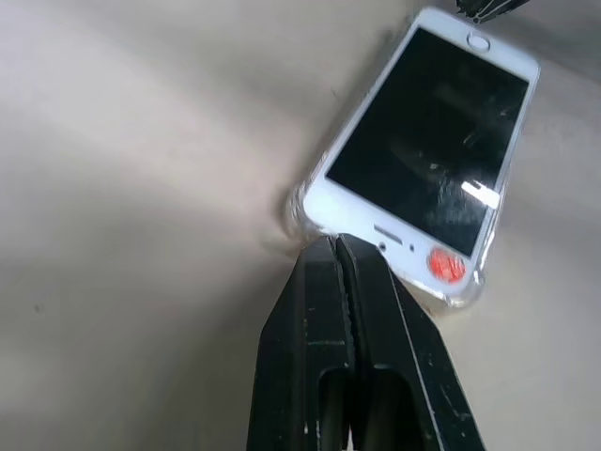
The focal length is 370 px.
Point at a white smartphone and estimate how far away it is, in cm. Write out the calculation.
Location: (409, 178)
Opposite edges: (356, 110), (503, 185)
Size in the image = sqrt((503 - 356)^2 + (185 - 110)^2) = 165 px
Actual size ≈ 5.7 cm
Depth = focal length * actual size / size in the image = 370 * 5.7 / 165 = 12.8 cm
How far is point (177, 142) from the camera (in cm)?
11.4
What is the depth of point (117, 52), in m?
0.126
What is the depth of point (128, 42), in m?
0.128
